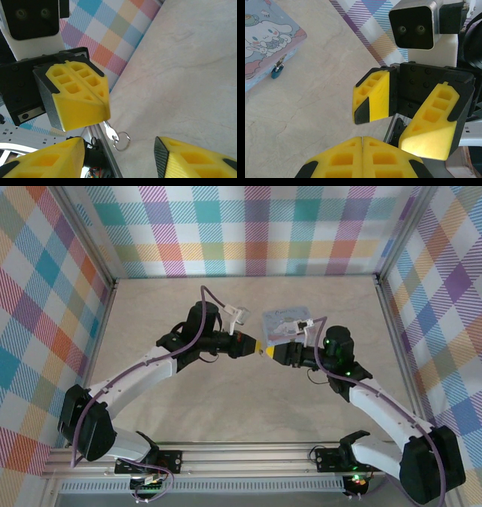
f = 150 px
Depth of point x=361, y=123 from the viewer?
=> About 14.0 centimeters
Depth of the cartoon tin at x=267, y=37 from the viewer?
=> About 25.8 centimeters
Depth of point x=381, y=18 from the viewer?
=> About 60.4 centimeters
Depth of the table at x=319, y=96 from the viewer?
=> About 37.0 centimeters
Depth of point x=342, y=134 from the viewer?
=> About 37.1 centimeters
Depth of point x=332, y=98 from the viewer?
=> About 39.4 centimeters
